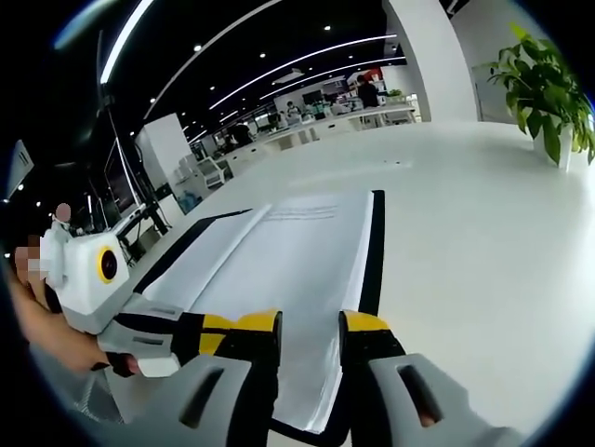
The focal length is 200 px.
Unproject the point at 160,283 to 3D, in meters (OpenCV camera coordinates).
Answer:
(-0.268, 0.103, 0.280)

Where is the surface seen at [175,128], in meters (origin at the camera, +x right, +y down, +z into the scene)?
(-3.142, -2.405, 3.514)

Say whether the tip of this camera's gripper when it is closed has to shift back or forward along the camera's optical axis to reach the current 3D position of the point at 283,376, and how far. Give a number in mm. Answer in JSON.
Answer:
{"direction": "back", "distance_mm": 23}

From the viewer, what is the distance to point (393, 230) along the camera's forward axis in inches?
8.23

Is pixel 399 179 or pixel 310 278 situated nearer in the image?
pixel 310 278

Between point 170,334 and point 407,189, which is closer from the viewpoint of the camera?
point 170,334

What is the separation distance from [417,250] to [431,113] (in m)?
2.61

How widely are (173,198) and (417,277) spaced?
7.252 feet

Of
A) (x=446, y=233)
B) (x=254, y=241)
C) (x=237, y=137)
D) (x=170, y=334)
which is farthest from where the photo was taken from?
(x=237, y=137)

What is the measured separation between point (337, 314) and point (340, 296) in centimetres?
1.7

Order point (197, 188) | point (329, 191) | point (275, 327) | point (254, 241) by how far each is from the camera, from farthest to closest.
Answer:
point (197, 188)
point (329, 191)
point (254, 241)
point (275, 327)

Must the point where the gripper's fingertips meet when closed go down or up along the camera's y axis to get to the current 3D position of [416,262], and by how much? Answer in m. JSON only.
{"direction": "up", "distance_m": 0.030}

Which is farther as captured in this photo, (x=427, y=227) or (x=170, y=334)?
(x=427, y=227)

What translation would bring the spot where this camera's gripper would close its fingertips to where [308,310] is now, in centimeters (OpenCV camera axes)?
(-0.2, 0.4, 2.2)

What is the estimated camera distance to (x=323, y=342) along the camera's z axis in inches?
4.69

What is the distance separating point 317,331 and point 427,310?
0.09 meters

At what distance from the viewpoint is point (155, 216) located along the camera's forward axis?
1.995 ft

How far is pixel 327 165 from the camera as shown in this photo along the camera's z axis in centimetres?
50.7

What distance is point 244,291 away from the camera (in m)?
0.19

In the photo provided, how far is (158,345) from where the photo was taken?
0.09 meters

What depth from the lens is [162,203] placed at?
5.229ft

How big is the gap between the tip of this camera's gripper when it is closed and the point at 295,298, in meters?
0.04

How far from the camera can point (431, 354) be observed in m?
0.09

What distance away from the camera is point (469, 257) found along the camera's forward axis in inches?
5.35

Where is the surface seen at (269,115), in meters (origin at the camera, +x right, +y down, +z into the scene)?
(-1.074, -3.323, 5.043)

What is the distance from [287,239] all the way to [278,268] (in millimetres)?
50

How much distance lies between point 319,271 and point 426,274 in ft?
0.33
